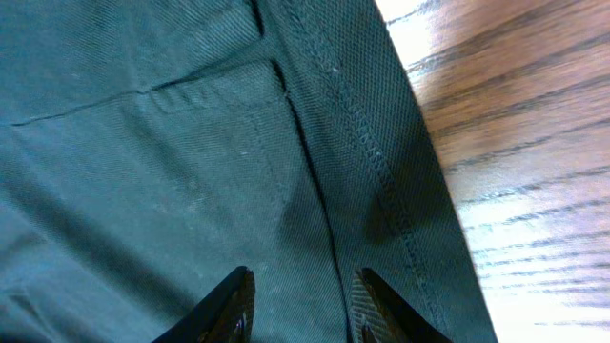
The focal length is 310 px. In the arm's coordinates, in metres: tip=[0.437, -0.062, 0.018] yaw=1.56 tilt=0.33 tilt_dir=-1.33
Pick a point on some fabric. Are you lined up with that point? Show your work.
Fabric: pixel (216, 148)
Going straight down, the gripper lands at: (319, 242)
Offset right in the picture ≈ -0.037 m
Offset up in the picture ≈ 0.032 m
Picture right, in the arm's axes = (cos(yaw), sin(yaw)) = (cos(1.56), sin(1.56)) = (0.011, 1.000)
Picture up, in the arm's axes = (-sin(yaw), cos(yaw)) = (-1.000, 0.011)
Move = offset right * picture right + offset up * picture up = -0.037 * (0.011, 1.000) + 0.032 * (-1.000, 0.011) = (-0.032, -0.037) m
Goal = tip + move = (0.437, -0.062) + (-0.032, -0.037) = (0.405, -0.099) m
Distance to move = sqrt((-0.032)^2 + (-0.037)^2) = 0.049 m
Lined up (within 0.02 m)? 0.049 >= 0.02, so no
